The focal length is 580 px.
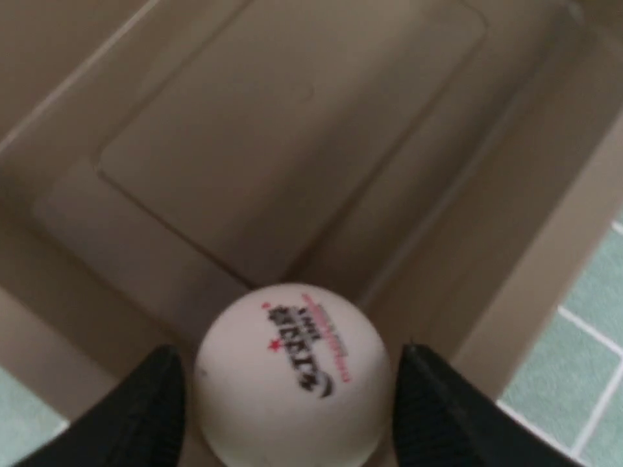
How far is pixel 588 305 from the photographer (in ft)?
0.803

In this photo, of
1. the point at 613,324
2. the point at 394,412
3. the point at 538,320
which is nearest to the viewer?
the point at 394,412

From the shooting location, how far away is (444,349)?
14.3 centimetres

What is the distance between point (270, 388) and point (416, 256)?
145 millimetres

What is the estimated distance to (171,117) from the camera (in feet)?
0.828

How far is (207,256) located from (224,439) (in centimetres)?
13.6

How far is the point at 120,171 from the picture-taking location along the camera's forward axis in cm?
24.1

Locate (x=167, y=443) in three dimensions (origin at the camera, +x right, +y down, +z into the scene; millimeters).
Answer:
(-25, 36, 100)

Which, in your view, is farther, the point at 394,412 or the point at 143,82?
the point at 143,82

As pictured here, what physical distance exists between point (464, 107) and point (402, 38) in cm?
4.5

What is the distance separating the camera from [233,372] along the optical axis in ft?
0.334

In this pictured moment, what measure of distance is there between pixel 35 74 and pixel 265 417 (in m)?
0.192

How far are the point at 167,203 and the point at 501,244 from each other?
13.3 centimetres

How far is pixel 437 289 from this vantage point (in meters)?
0.185

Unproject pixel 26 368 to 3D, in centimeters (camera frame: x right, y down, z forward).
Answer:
(-6.3, 3.0, 12.7)

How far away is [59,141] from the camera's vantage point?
0.243 meters

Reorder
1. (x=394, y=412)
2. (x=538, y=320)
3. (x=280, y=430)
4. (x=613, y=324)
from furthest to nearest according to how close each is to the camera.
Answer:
(x=613, y=324) → (x=538, y=320) → (x=394, y=412) → (x=280, y=430)

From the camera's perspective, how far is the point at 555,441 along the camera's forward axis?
0.225 meters

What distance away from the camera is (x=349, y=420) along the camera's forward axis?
0.100 meters

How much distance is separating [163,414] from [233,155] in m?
0.164

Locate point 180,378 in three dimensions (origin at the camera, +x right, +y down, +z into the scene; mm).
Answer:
(-25, 27, 109)

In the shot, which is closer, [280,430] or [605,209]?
[280,430]

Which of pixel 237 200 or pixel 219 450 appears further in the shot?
pixel 237 200
